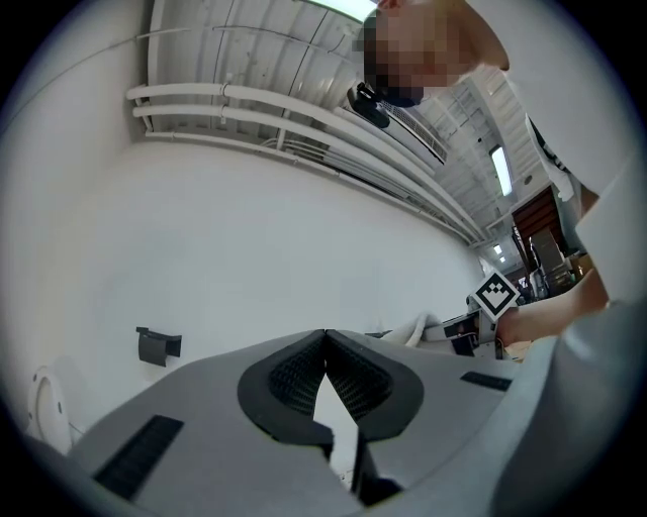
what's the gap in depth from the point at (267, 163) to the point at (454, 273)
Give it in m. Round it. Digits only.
0.7

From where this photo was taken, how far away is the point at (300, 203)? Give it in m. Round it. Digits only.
1.3

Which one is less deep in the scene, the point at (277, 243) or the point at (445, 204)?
point at (277, 243)

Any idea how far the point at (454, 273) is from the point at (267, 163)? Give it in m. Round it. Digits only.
3.1

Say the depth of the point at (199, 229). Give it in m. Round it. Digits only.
0.8

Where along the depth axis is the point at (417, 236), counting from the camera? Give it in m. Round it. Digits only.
2.0

